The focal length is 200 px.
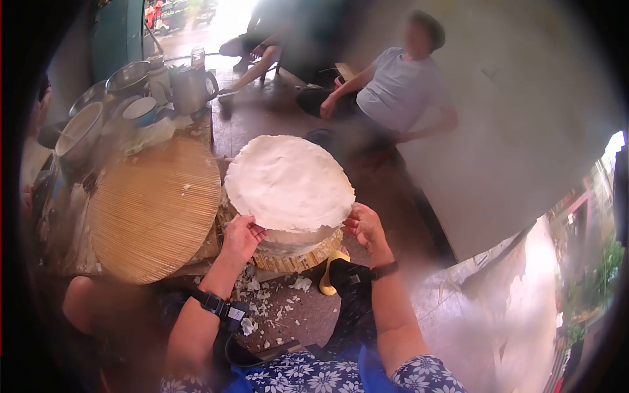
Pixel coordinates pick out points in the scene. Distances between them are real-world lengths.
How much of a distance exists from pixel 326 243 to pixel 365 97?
2.387 ft

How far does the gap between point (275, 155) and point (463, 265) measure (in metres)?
1.49

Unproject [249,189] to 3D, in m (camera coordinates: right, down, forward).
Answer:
(-0.188, -0.016, 0.483)

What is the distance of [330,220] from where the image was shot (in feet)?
1.55

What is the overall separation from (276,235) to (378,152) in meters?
0.97

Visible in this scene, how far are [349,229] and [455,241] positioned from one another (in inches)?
38.38

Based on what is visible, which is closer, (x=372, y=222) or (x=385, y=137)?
(x=372, y=222)

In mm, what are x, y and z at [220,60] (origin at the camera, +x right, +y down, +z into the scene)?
(-1133, -1469, 1593)

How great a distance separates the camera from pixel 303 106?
104.9 cm

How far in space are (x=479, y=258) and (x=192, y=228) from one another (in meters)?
2.14

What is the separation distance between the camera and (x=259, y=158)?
546 millimetres

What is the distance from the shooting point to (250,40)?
1.30m

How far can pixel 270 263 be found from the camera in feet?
1.87

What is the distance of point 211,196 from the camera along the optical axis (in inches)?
16.27

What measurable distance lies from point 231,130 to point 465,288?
77.63 inches

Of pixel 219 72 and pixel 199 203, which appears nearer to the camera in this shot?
pixel 199 203

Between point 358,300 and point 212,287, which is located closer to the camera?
point 212,287

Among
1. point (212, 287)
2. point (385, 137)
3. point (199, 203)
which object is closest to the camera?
point (212, 287)

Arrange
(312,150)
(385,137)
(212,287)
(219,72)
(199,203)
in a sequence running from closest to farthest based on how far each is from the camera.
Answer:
(212,287), (199,203), (312,150), (385,137), (219,72)

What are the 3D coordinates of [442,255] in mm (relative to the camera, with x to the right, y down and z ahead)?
(756, 385, 1088)

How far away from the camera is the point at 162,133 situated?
0.38m

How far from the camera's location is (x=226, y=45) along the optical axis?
117.6 cm

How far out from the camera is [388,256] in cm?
42.0
